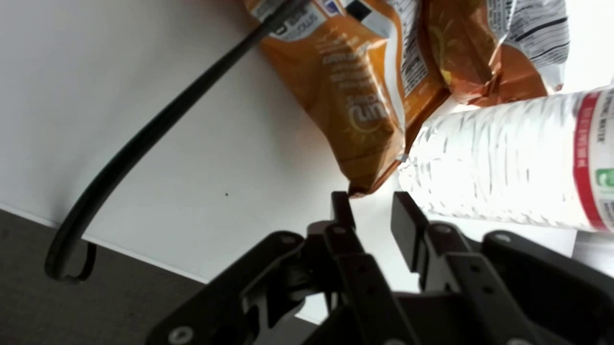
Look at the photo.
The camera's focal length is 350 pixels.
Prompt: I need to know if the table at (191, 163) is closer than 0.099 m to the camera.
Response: no

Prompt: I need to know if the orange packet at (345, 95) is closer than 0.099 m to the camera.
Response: no

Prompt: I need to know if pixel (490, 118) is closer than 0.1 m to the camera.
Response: no

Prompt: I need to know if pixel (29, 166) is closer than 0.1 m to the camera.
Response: no

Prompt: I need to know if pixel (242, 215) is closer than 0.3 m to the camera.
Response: yes

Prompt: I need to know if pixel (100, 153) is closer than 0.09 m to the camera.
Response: no

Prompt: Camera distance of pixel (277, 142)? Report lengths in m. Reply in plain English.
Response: 0.179 m or so.

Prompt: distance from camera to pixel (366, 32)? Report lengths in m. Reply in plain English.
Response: Maybe 0.142 m.

